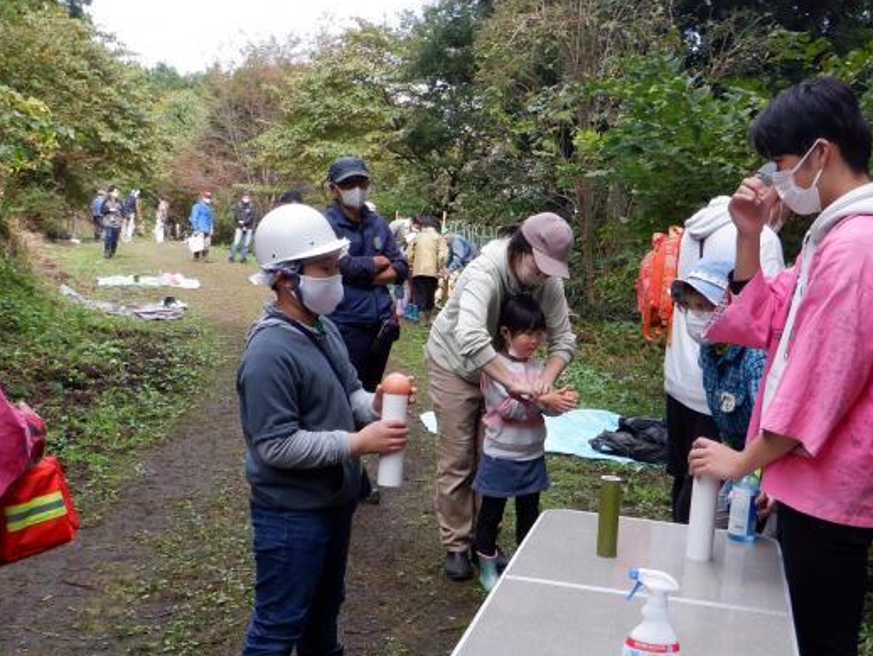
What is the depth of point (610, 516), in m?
2.582
